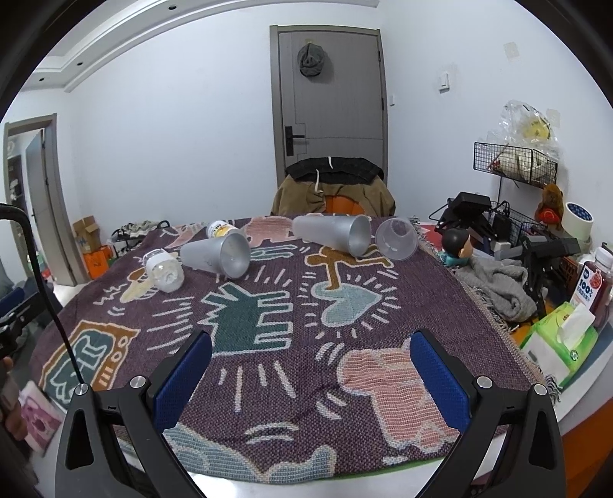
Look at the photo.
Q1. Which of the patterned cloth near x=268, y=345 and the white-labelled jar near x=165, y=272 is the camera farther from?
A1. the white-labelled jar

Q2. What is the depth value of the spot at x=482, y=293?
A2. 31.8 cm

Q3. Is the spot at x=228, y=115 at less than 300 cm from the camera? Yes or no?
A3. yes

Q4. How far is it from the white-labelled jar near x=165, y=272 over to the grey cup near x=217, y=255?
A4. 10.8 cm

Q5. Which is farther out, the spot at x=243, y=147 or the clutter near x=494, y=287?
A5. the spot at x=243, y=147

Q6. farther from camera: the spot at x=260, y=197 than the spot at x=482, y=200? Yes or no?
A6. yes

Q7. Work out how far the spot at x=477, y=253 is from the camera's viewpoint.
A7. 46.3 cm

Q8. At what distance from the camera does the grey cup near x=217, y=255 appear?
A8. 39.0 cm

